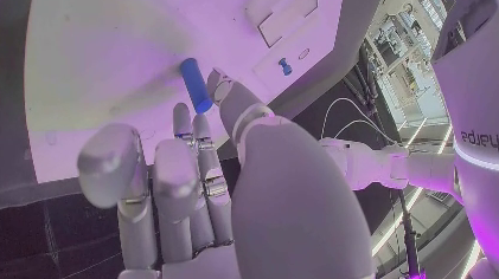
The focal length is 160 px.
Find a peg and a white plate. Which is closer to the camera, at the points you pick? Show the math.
Peg: pixel (195, 85), depth ≈ 12.5 cm
White plate: pixel (131, 8), depth ≈ 7.3 cm
Depths: 7.3 < 12.5
Answer: white plate
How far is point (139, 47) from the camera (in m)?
0.099
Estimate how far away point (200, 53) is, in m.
0.143
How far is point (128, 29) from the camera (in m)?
0.082
